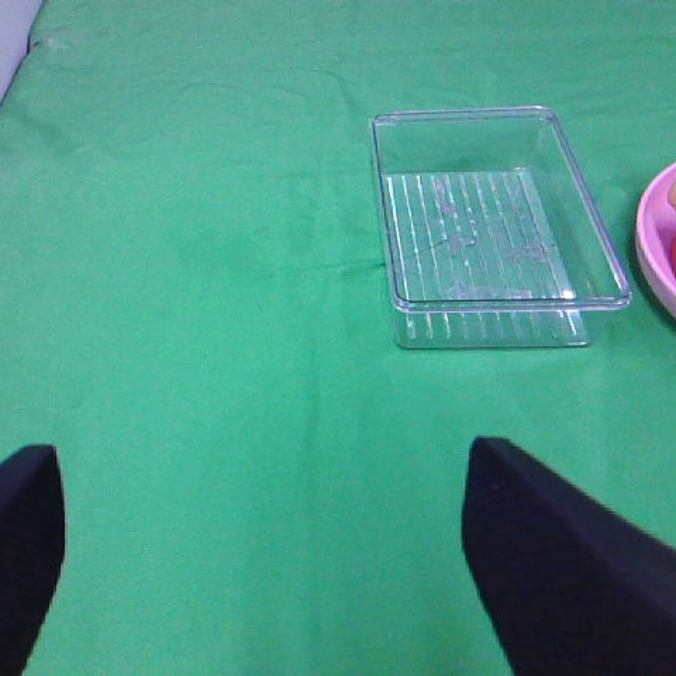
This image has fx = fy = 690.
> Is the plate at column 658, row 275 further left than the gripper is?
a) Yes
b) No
b
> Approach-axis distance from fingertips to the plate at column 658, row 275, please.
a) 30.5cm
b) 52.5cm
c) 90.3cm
a
